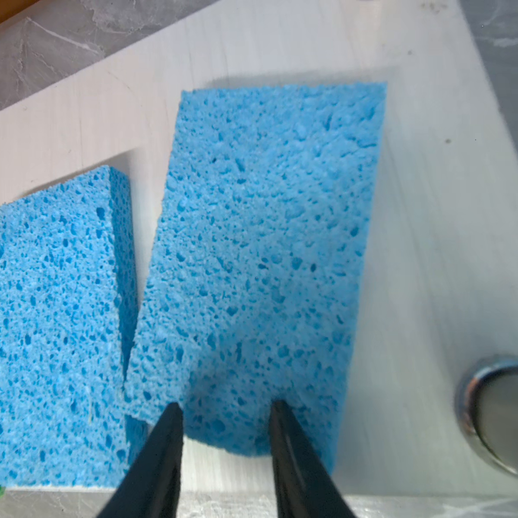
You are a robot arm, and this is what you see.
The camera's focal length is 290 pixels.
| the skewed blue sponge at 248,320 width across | 3.0 inches |
